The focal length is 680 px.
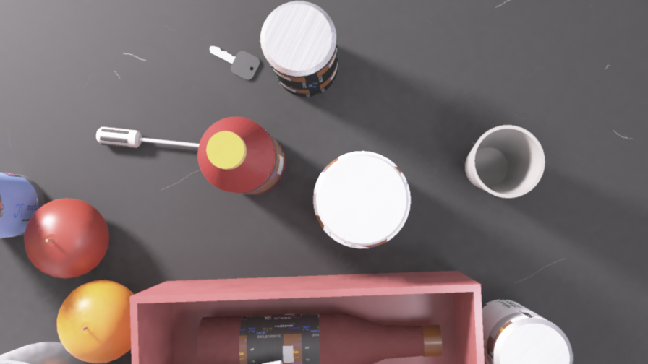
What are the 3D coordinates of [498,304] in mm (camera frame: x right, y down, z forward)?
(170, 119, 662)

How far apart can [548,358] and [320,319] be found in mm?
208

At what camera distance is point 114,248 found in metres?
0.708

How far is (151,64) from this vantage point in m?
0.714

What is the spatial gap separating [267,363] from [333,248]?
14.3 centimetres

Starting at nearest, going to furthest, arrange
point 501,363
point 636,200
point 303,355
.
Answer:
point 501,363, point 303,355, point 636,200

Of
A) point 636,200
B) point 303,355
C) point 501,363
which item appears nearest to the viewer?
point 501,363

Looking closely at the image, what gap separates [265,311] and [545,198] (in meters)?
0.310

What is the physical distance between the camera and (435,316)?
0.692 meters

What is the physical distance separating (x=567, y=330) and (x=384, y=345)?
19.4cm

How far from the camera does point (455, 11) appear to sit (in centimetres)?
70.5

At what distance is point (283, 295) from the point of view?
58.1 cm

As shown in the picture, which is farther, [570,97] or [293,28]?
[570,97]

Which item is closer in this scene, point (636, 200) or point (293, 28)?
point (293, 28)

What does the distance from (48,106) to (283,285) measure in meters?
0.321

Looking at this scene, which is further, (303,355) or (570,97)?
(570,97)

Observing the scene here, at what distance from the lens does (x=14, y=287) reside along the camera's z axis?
71.0cm

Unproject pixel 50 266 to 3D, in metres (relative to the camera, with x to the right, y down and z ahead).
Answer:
(-0.259, 0.080, 0.645)

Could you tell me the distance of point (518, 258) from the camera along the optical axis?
0.694m

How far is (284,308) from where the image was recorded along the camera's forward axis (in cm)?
69.7

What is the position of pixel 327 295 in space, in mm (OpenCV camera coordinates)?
(3, 97, 580)

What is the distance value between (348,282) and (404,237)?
0.319 feet

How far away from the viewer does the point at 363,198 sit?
1.849 ft
